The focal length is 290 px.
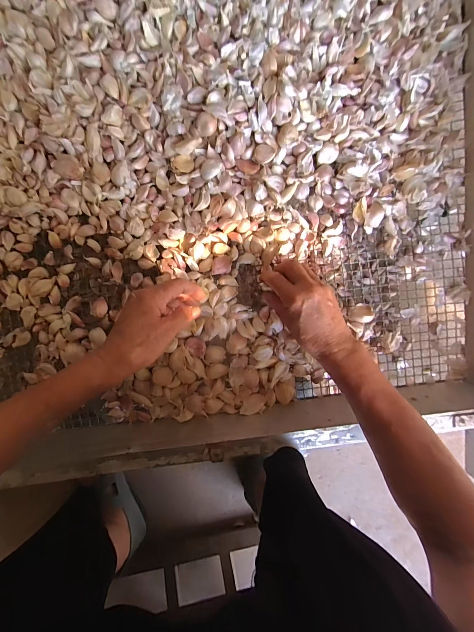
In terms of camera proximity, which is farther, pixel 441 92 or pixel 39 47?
pixel 441 92

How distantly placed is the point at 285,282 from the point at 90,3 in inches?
17.37

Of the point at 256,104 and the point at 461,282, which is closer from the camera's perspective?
the point at 256,104

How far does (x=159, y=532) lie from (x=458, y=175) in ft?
2.470

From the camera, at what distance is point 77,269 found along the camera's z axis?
1.476 feet

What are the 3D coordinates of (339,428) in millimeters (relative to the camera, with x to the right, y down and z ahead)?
(126, 139, 396)

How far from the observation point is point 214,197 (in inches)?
15.42

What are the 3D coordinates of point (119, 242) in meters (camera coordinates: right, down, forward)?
(-0.173, -0.108, 0.392)

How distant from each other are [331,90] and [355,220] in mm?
178

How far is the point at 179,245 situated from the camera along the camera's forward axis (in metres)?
0.407

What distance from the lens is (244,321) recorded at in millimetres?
431

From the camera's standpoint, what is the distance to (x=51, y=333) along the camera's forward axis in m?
0.397

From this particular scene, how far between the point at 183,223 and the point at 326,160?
233 millimetres

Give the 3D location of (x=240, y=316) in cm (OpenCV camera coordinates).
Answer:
(0.2, -0.3, 42.8)

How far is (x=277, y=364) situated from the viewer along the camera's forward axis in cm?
43.2

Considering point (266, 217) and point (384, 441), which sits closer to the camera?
point (384, 441)

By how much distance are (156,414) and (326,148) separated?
0.462 metres

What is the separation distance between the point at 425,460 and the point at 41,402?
0.368m

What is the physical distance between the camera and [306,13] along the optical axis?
0.348m

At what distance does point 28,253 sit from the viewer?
0.381 metres

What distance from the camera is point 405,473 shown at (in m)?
0.327
